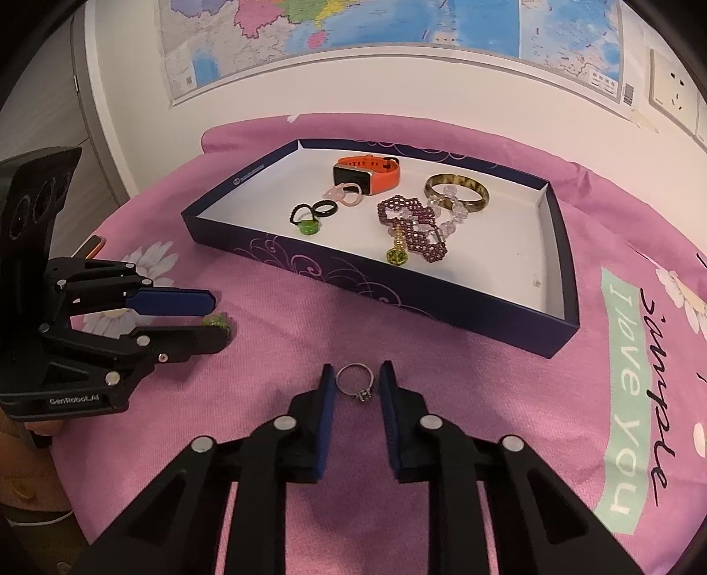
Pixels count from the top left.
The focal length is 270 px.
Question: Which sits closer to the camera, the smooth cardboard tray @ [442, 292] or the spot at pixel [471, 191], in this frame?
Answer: the smooth cardboard tray @ [442, 292]

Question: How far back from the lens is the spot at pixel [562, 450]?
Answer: 8.9 centimeters

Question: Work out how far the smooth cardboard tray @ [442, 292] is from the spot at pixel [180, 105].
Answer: 79.3 centimeters

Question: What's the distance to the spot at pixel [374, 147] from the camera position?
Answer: 26.3 centimeters

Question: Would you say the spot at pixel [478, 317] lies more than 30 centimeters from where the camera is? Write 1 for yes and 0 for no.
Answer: 0

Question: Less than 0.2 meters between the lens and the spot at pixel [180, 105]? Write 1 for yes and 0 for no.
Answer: 0

